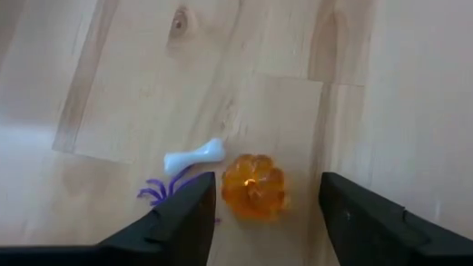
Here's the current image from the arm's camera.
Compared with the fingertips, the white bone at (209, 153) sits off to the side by 0.02 m to the left.
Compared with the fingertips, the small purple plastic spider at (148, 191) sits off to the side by 0.05 m to the left.
